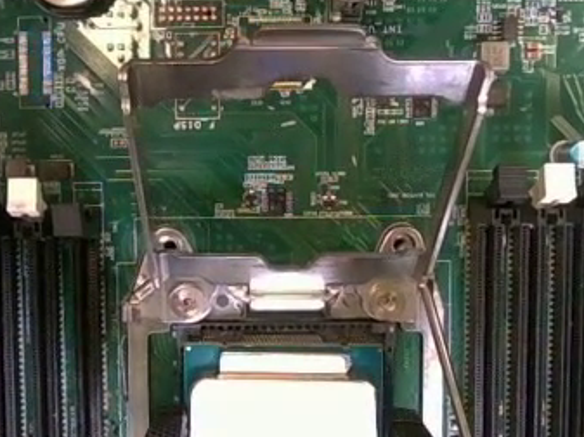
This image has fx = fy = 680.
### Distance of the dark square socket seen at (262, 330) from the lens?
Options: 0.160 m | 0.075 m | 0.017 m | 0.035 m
0.160 m

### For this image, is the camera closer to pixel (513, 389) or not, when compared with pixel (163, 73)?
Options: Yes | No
No

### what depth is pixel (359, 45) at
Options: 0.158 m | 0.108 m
0.108 m

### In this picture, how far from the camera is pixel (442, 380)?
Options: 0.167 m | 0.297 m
0.167 m

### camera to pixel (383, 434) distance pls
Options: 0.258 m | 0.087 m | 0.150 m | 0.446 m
0.150 m

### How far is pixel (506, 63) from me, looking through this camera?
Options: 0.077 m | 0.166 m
0.166 m

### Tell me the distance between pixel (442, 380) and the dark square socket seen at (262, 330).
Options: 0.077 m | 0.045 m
0.045 m

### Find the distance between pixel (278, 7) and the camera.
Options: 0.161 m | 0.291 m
0.161 m

